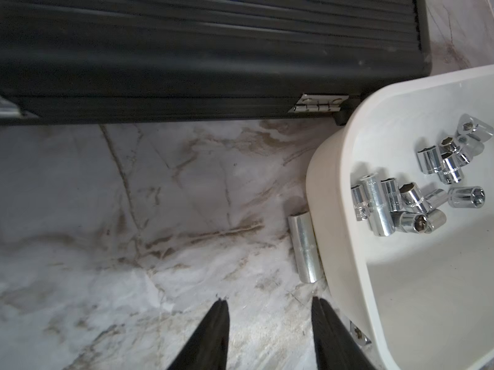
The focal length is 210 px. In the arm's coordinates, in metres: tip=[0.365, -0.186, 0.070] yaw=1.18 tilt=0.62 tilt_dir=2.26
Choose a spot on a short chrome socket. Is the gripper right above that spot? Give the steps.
Short chrome socket: pixel (473, 127)
Spot straight below the gripper: (246, 271)
Offset right in the picture ~ 0.220 m
Offset up in the picture ~ 0.118 m
Picture right, in the arm's axes = (cos(yaw), sin(yaw)) = (cos(1.18), sin(1.18)) = (0.381, 0.925)
Picture up, in the arm's axes = (-sin(yaw), cos(yaw)) = (-0.925, 0.381)
Move = offset right * picture right + offset up * picture up = 0.220 * (0.381, 0.925) + 0.118 * (-0.925, 0.381) = (-0.025, 0.248) m
New position = tip + move = (0.365, -0.186) + (-0.025, 0.248) = (0.340, 0.062) m
Distance to move = sqrt((-0.025)**2 + 0.248**2) = 0.249 m
Lined up (within 0.02 m)? 0.249 >= 0.02, so no
